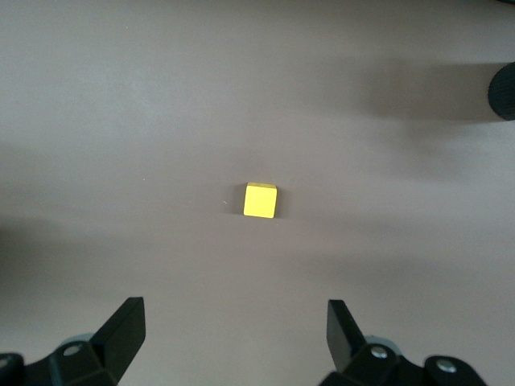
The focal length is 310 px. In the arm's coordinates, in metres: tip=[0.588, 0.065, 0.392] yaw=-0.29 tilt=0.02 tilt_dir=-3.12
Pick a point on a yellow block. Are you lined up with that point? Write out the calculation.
Yellow block: pixel (260, 195)
Going straight down, the gripper lands at: (255, 203)
Gap right in the image ≈ 0.007 m
Gap up in the image ≈ 0.016 m
Image right, in the arm's axes = (cos(yaw), sin(yaw)) = (cos(-0.29), sin(-0.29)) = (0.958, -0.286)
Image up, in the arm's axes = (-sin(yaw), cos(yaw)) = (0.286, 0.958)
Move = gap right · image right + gap up · image up = 0.007 · (0.958, -0.286) + 0.016 · (0.286, 0.958) = (0.011, 0.013) m
Goal = tip + move = (0.588, 0.065) + (0.011, 0.013) = (0.599, 0.078) m
Length of the move = √(0.011² + 0.013²) = 0.017 m
Lined up (within 0.02 m)? 0.017 < 0.02, so yes
